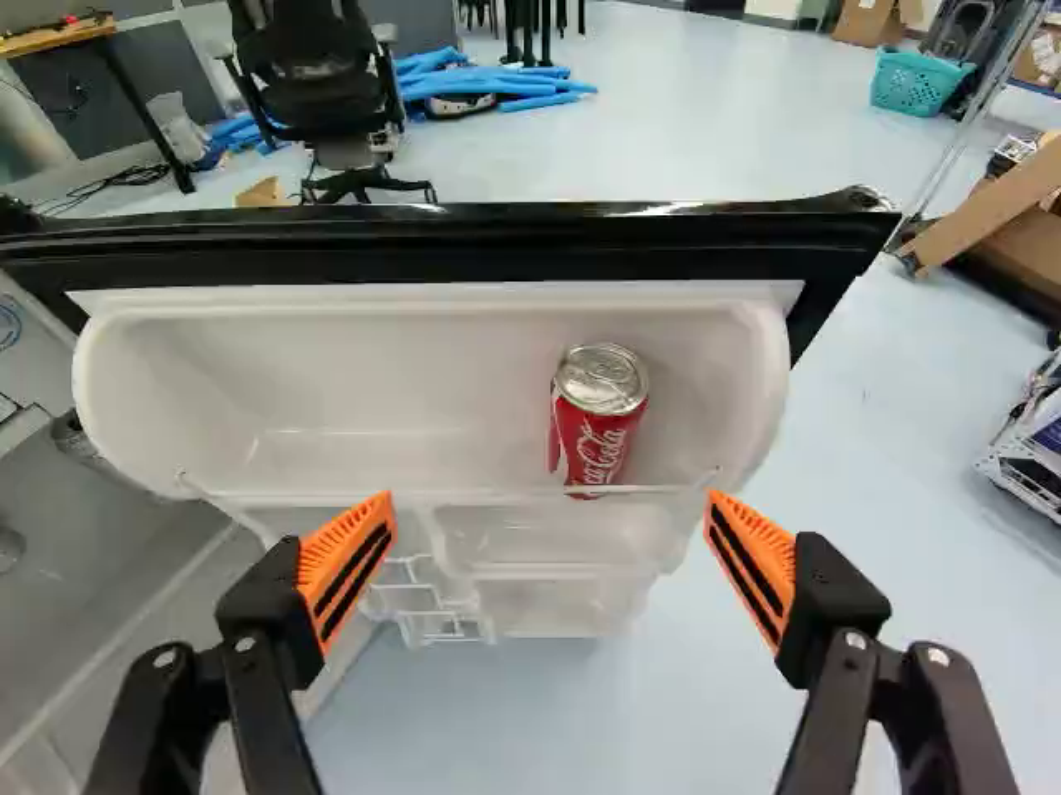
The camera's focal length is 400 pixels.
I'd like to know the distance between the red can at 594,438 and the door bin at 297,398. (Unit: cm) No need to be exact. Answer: Close to 22 cm.
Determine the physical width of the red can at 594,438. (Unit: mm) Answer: Something like 50 mm.
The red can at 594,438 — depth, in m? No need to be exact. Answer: Roughly 0.22 m from the viewpoint.
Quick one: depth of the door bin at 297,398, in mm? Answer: That's 283 mm.
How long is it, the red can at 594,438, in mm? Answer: Roughly 89 mm.
